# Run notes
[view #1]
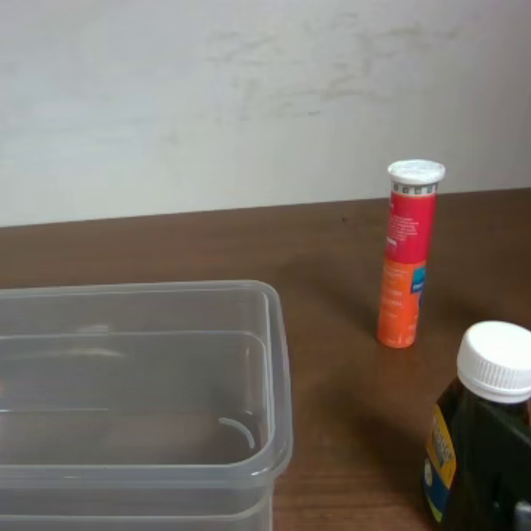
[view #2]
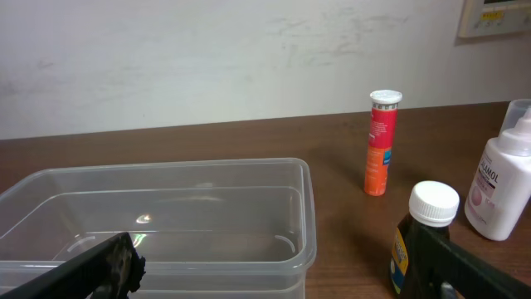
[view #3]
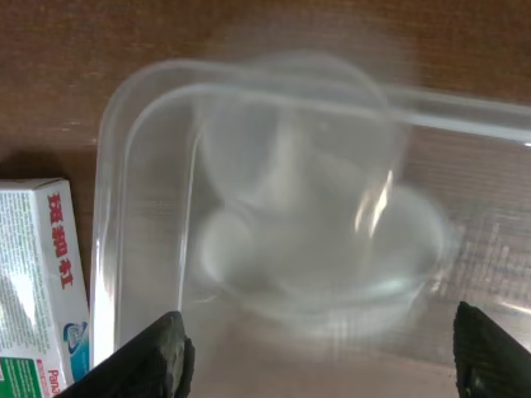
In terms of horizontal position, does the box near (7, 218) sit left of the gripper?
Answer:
Yes.
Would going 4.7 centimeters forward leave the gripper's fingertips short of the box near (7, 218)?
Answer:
Yes.
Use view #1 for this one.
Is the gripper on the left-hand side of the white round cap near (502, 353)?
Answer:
Yes.
